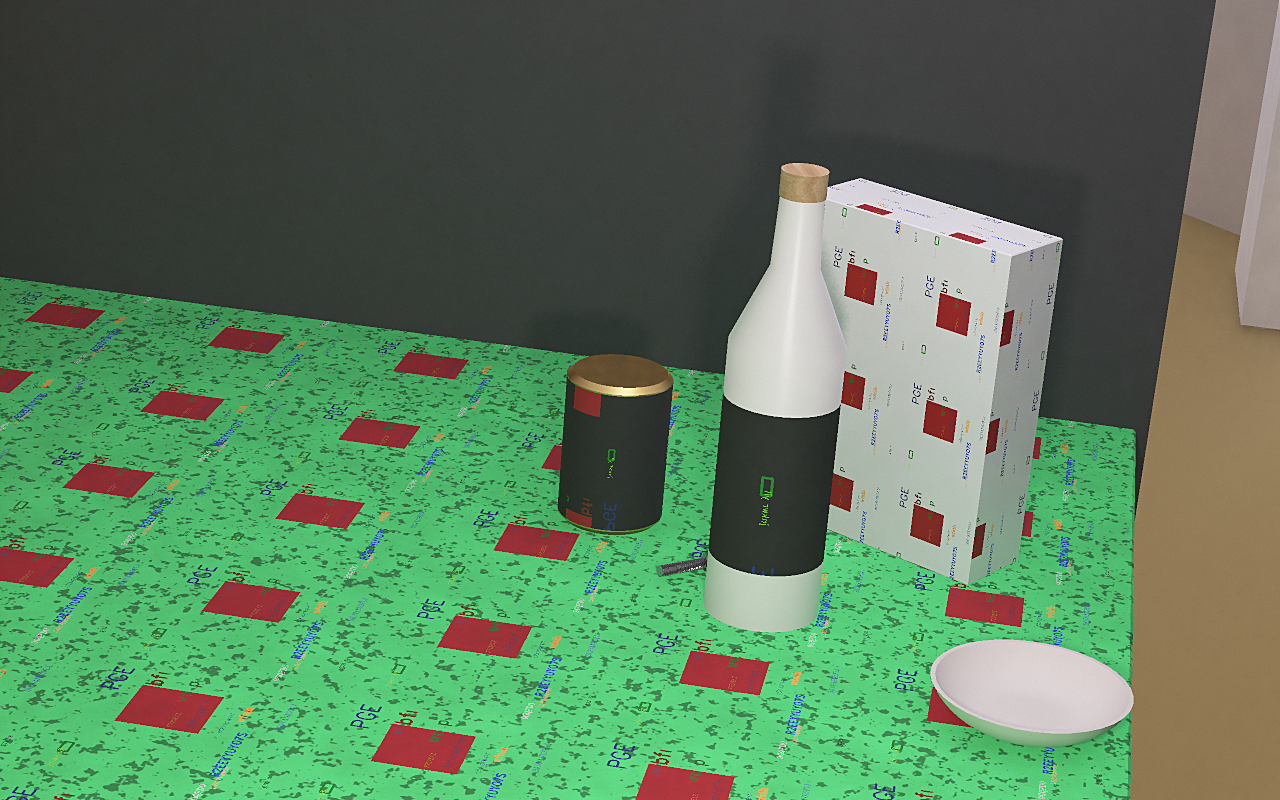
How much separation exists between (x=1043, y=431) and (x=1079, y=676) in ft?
1.533

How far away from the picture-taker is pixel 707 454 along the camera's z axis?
2.008 meters

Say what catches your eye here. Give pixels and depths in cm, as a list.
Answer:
- box (936,375): 179.8 cm
- bolt (683,566): 179.5 cm

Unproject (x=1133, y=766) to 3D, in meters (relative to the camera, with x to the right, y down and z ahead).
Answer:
(0.542, 0.403, 2.925)

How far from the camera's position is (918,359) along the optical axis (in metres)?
1.804

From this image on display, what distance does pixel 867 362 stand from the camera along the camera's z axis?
6.016ft

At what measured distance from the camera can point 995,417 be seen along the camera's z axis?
178.2 cm

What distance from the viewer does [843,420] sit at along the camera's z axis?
6.100ft

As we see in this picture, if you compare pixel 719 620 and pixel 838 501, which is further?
pixel 838 501

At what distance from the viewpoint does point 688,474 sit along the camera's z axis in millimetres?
1968

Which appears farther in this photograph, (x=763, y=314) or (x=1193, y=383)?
(x=1193, y=383)

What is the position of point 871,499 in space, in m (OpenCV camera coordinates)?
(0.162, 0.069, 1.859)

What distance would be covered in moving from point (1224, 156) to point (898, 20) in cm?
297.0

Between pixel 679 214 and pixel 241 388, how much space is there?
37.5cm

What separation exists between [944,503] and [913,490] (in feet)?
0.086

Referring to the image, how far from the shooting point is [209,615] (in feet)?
5.542

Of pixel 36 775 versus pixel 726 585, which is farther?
pixel 726 585

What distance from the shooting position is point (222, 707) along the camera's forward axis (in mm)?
1577
